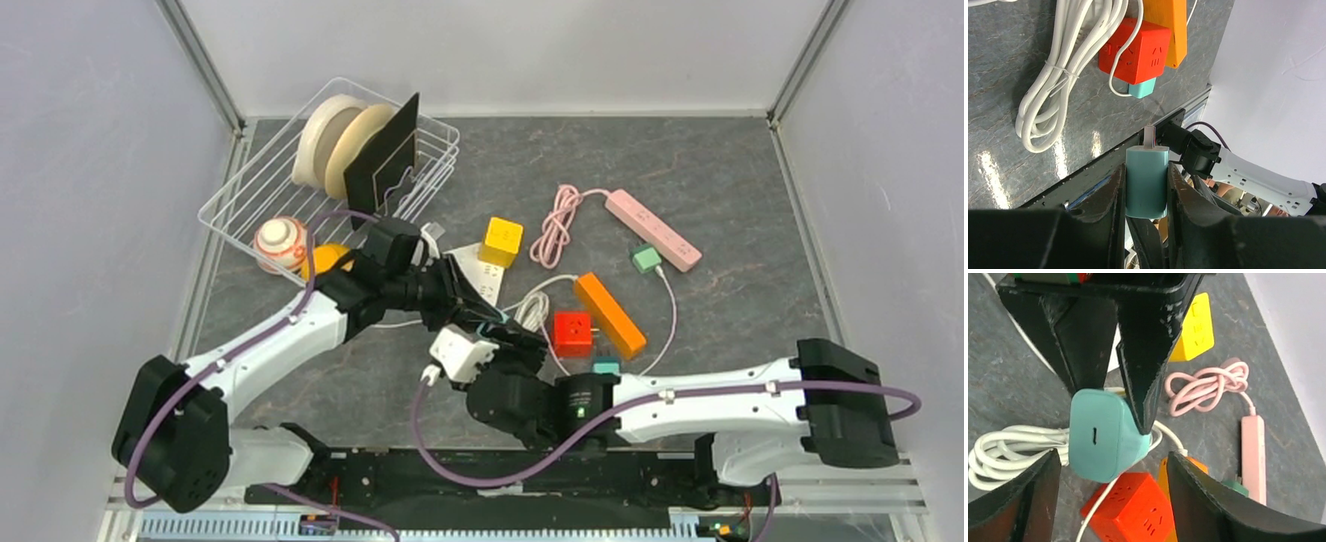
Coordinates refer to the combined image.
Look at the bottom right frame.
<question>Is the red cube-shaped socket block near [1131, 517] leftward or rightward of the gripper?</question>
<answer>right</answer>
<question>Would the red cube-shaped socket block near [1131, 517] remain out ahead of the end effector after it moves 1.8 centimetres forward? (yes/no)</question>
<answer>yes</answer>
